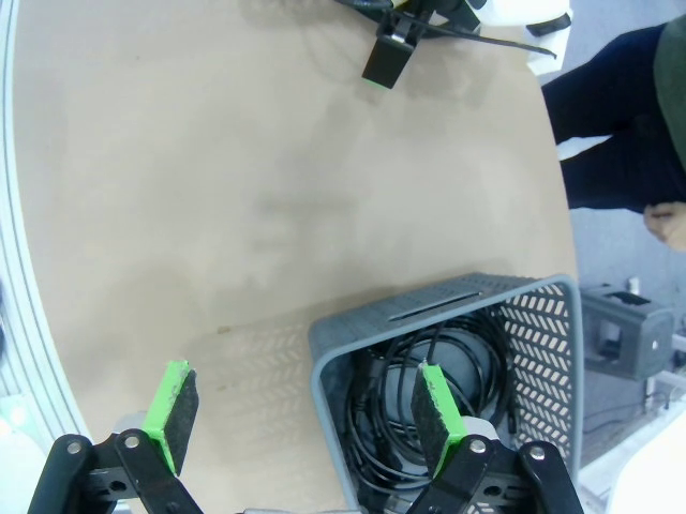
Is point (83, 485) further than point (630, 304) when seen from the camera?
No

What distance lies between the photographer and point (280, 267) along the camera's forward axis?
14.10 inches

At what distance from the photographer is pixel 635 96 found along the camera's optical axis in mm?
502

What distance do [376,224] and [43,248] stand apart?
34.0 cm

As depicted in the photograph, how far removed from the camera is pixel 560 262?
415 mm

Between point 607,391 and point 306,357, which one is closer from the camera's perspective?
point 306,357

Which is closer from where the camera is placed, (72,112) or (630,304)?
(72,112)

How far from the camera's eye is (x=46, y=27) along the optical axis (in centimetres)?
28.4

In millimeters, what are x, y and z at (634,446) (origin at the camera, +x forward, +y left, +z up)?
(1471, -1517, -936)

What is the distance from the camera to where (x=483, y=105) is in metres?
0.380

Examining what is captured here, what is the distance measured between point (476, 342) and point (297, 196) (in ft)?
0.783

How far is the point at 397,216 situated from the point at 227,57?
229 mm

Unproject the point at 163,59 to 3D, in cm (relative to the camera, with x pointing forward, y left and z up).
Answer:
(31.8, 17.6, 20.3)

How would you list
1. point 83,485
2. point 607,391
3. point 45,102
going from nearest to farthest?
point 83,485
point 45,102
point 607,391

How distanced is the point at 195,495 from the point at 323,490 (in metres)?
0.144

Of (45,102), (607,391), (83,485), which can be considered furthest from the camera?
(607,391)

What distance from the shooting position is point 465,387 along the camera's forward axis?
40.1 centimetres

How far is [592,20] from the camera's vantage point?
1.284 m

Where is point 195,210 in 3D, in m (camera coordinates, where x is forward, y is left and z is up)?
(0.339, 0.135, 0.051)

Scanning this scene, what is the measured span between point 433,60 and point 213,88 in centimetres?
22.6

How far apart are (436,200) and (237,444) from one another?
0.322 meters

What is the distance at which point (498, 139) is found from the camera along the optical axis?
1.267 feet

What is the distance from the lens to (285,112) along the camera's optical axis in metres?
0.346
